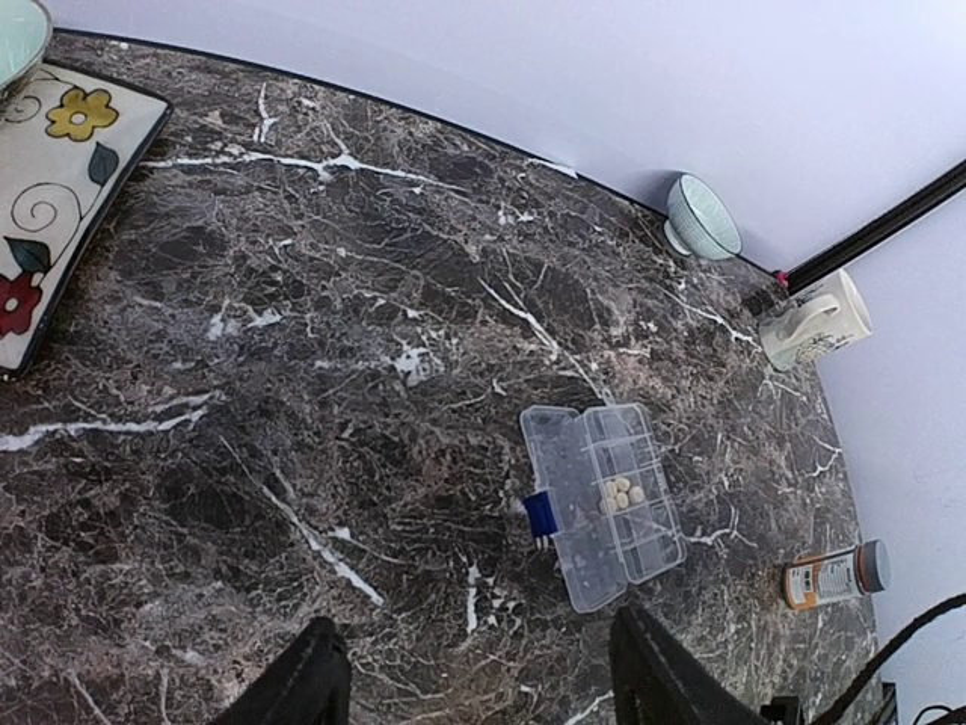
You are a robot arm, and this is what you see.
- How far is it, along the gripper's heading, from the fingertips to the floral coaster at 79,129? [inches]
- 8.3 inches
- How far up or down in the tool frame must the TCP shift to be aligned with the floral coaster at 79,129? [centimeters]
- 12.5 centimeters up
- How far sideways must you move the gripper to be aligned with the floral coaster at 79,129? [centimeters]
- 24.8 centimeters left
